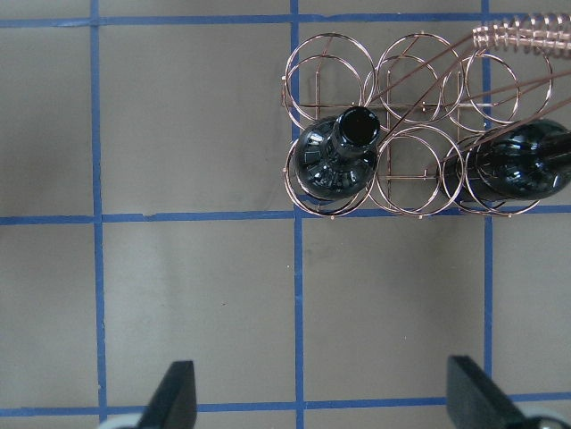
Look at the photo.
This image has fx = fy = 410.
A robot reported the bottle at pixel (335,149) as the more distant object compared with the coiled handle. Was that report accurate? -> yes
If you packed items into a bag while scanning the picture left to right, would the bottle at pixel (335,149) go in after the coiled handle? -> no
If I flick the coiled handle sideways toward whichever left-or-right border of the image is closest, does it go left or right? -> right
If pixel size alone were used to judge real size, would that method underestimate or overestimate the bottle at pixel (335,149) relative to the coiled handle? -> underestimate
